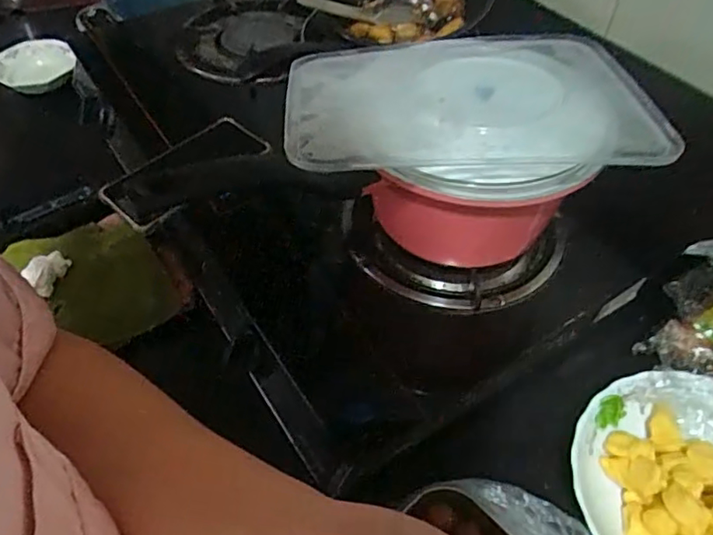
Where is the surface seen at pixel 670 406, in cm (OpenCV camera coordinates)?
(25.9, 11.5, 48.3)

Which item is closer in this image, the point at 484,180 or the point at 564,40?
the point at 484,180

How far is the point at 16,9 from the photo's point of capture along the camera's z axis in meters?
1.022

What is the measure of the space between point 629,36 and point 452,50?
200 mm

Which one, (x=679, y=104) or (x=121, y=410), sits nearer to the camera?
(x=121, y=410)

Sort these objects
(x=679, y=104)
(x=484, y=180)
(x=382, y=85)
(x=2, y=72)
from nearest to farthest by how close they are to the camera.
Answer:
(x=484, y=180) → (x=382, y=85) → (x=679, y=104) → (x=2, y=72)

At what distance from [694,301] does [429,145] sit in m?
0.309

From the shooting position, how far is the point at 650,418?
1.589 feet

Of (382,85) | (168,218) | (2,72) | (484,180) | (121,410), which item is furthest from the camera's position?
(2,72)

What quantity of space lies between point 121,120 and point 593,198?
0.537m

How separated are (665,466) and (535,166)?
0.866ft

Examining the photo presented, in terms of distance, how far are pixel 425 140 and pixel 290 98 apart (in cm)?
11.7

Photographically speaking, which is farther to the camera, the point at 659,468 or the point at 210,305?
the point at 210,305

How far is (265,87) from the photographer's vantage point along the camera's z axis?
2.318 feet

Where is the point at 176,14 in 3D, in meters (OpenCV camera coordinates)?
(-0.256, -0.359, 0.830)

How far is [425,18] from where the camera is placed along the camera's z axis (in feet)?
1.985

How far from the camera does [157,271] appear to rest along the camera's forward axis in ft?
1.956

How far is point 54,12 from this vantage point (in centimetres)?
102.0

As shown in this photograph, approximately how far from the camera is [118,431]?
0.856ft

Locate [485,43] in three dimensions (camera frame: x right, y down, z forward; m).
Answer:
(0.108, -0.187, 0.488)

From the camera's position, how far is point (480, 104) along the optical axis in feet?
1.367

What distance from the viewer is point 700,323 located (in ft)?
1.683

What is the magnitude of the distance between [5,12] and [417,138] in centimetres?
99.0
